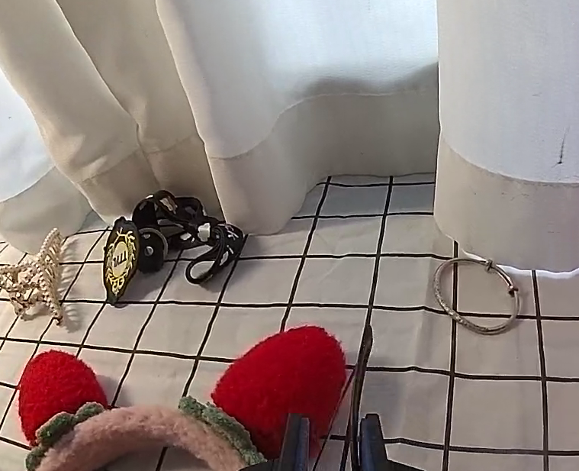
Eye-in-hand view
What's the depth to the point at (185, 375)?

0.254 metres

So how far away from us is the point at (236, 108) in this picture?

0.253 metres

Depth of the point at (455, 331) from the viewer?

0.228 metres

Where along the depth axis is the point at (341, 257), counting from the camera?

0.285 metres

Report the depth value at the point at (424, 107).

0.294 metres

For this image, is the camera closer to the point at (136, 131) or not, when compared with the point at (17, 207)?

yes

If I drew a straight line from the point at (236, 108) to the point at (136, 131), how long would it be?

0.088 metres

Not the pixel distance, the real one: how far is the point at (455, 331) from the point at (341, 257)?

0.086 metres

